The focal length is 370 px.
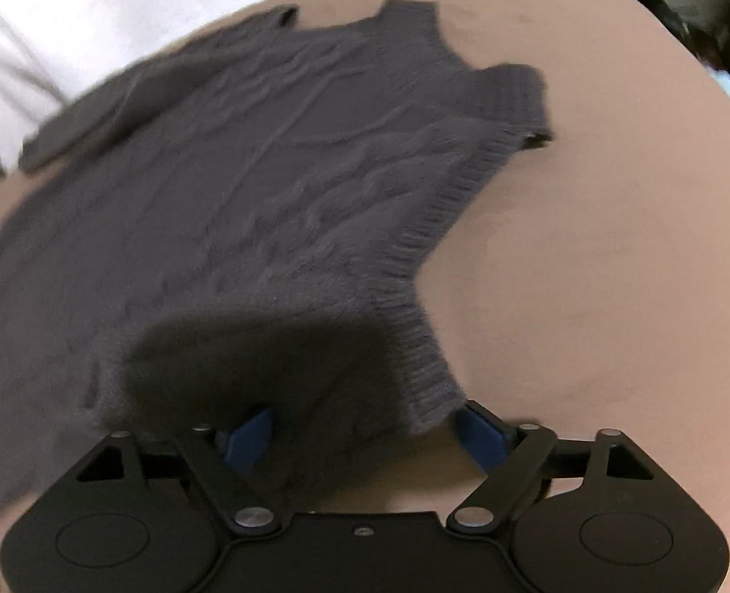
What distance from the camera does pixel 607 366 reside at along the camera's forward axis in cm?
12.8

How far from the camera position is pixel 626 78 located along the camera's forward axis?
189 mm

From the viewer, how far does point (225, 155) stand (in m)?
0.219

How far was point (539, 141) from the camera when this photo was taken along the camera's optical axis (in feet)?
0.581

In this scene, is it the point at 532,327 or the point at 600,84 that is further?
the point at 600,84

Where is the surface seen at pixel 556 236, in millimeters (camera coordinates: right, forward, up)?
(90, 155, 29)

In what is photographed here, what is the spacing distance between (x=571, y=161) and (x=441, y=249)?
0.095m

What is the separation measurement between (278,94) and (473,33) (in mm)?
161

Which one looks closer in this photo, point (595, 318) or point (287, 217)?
point (595, 318)

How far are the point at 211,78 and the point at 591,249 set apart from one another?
31.2 cm

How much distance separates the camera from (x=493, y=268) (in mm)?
155

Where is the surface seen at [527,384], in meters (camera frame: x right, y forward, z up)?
(0.065, 0.134, -0.034)

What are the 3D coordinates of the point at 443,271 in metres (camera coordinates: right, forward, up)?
(0.034, 0.159, 0.011)

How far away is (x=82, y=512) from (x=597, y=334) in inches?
7.00

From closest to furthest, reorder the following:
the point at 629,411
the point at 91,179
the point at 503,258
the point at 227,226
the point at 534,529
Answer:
1. the point at 534,529
2. the point at 629,411
3. the point at 503,258
4. the point at 227,226
5. the point at 91,179

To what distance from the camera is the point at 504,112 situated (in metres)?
0.176

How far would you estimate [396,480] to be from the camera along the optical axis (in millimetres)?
133

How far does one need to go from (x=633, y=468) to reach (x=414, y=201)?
14.4 cm

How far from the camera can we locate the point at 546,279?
14.8 cm

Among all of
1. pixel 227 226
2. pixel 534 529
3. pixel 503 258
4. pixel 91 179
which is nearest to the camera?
pixel 534 529

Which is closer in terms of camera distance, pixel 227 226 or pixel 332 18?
pixel 227 226

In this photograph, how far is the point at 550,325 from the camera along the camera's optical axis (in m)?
0.140

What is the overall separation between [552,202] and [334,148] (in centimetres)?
12.0
